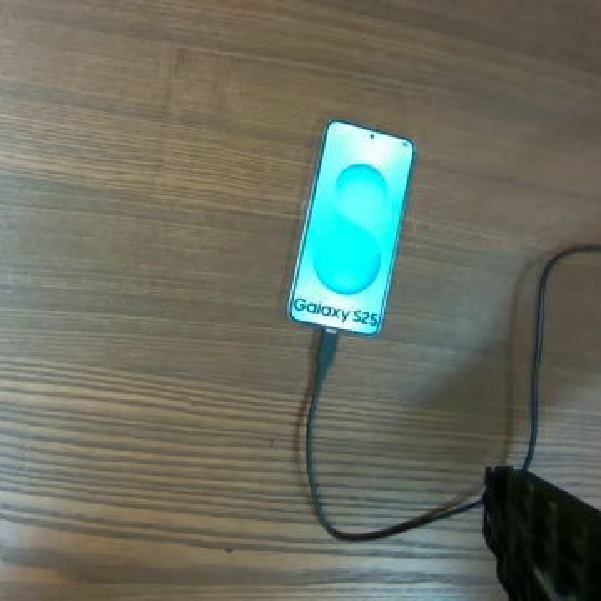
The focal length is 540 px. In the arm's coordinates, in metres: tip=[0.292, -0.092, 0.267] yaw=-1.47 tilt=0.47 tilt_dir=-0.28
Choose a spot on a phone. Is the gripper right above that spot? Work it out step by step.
Phone: pixel (348, 251)
Where the gripper would land: (165, 343)
Gap right in the picture ≈ 0.130 m
Gap up in the picture ≈ 0.065 m
Picture right, in the arm's axes = (cos(yaw), sin(yaw)) = (cos(-1.47), sin(-1.47)) = (0.101, -0.995)
Picture up, in the arm's axes = (-sin(yaw), cos(yaw)) = (0.995, 0.101)
Move = gap right * picture right + gap up * picture up = 0.130 * (0.101, -0.995) + 0.065 * (0.995, 0.101) = (0.078, -0.123) m
Goal = tip + move = (0.292, -0.092) + (0.078, -0.123) = (0.370, -0.215) m
Length of the move = sqrt(0.078^2 + (-0.123)^2) = 0.146 m
Lined up (within 0.02 m)? 0.146 >= 0.02, so no
